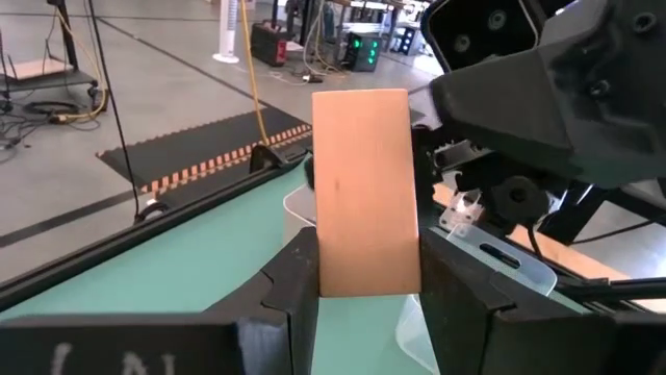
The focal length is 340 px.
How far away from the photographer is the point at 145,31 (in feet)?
13.221

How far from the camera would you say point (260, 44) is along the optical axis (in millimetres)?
3917

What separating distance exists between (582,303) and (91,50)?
12.417 feet

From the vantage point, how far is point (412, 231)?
98 millimetres

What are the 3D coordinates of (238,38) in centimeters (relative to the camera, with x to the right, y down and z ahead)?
(-116.9, -183.9, 404.6)

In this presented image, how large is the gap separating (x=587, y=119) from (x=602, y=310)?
1.739 ft

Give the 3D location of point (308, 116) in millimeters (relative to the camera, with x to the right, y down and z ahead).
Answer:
(-244, -668, 3030)

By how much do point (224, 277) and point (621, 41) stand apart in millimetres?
409

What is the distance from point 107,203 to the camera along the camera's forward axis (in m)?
1.625

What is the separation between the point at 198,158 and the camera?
6.821 ft

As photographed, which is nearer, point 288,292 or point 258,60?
point 288,292

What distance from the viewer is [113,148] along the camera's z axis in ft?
6.598

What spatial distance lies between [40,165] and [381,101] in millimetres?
2273

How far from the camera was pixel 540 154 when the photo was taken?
99 millimetres

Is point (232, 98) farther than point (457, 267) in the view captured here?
Yes

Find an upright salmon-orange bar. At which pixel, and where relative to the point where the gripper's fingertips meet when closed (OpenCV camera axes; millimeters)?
(364, 186), offset (-2, -20, -10)

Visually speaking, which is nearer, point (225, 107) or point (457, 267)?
point (457, 267)

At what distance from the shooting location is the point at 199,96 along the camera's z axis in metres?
2.864
